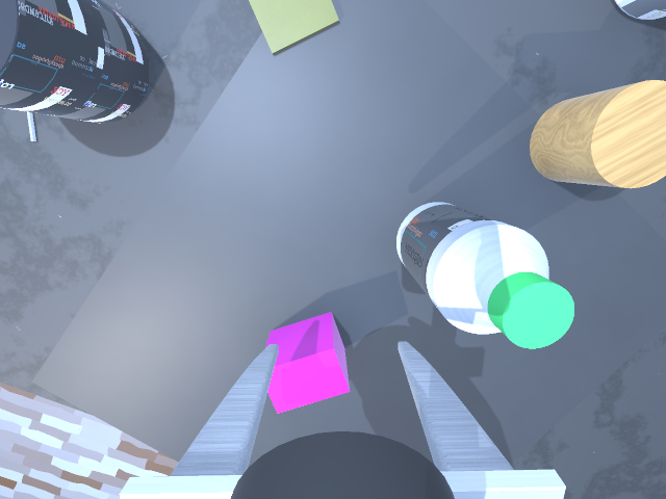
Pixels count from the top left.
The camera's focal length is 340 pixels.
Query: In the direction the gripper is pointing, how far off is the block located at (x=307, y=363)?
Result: Roughly 1.6 inches ahead of the tips.
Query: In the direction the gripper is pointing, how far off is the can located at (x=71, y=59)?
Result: Roughly 0.9 inches ahead of the tips.
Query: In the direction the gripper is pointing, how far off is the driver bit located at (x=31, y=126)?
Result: Roughly 3.7 inches ahead of the tips.
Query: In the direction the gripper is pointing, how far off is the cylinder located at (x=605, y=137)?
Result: Roughly 1.9 inches ahead of the tips.
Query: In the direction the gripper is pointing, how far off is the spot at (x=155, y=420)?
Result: Roughly 3.5 inches ahead of the tips.
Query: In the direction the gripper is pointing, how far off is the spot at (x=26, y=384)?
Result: Roughly 3.5 inches ahead of the tips.
